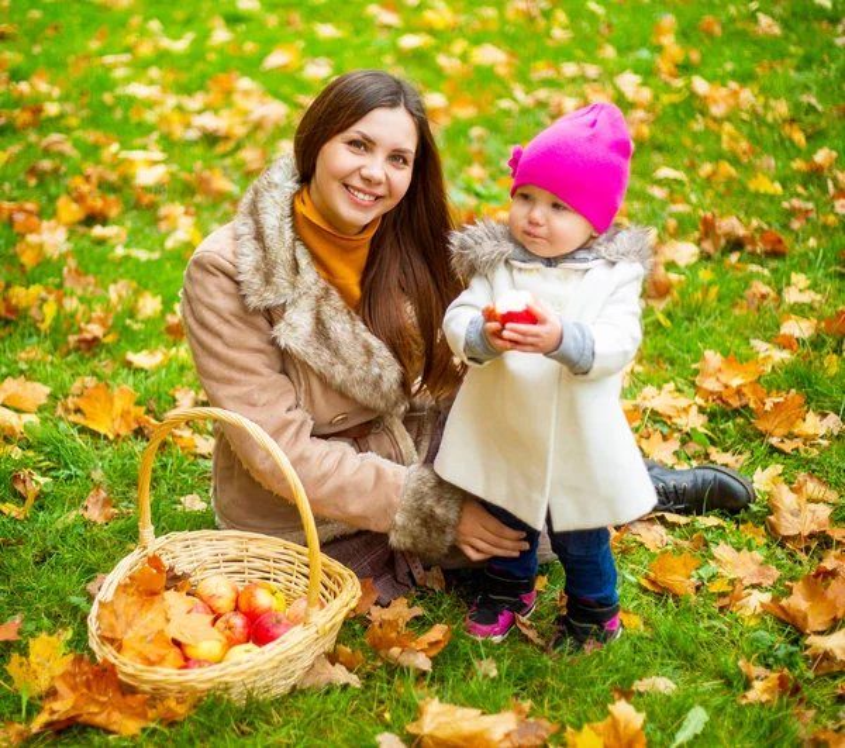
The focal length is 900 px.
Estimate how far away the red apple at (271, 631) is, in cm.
213.5
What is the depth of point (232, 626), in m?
2.16
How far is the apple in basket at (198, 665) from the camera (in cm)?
199.6
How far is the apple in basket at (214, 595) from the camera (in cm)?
225.0
